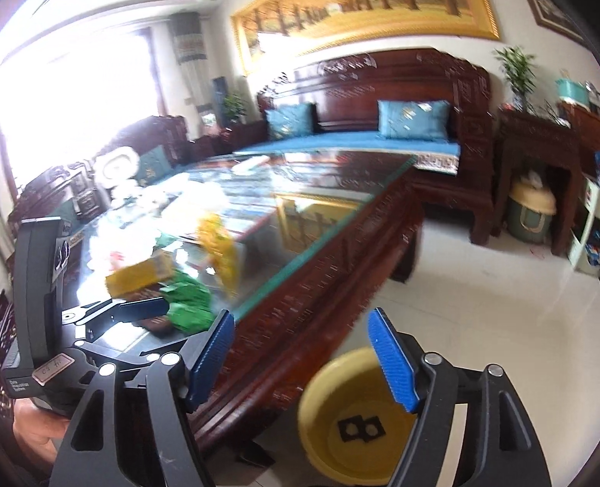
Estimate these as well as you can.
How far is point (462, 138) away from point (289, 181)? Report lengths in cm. 88.2 cm.
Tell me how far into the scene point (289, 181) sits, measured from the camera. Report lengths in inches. 24.6 in.
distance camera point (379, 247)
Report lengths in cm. 56.5 cm.
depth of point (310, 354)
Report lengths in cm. 39.2 cm.
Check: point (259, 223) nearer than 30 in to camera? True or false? True.
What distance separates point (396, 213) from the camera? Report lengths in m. 0.646 m.
